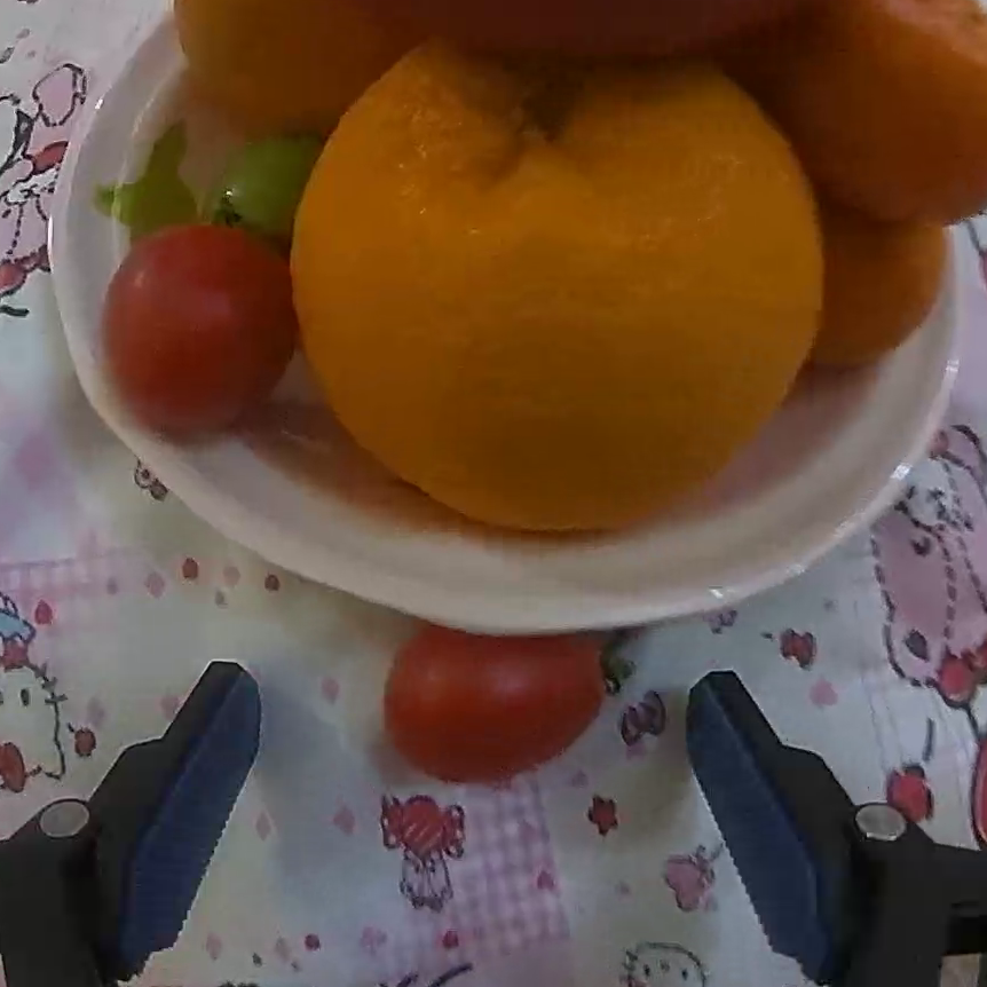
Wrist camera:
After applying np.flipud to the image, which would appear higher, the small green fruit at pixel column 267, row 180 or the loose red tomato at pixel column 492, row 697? The loose red tomato
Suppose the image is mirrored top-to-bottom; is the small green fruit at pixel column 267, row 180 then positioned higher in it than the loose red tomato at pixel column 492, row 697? No
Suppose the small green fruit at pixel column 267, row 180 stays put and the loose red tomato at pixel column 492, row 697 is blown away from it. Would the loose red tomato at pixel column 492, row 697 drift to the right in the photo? Yes
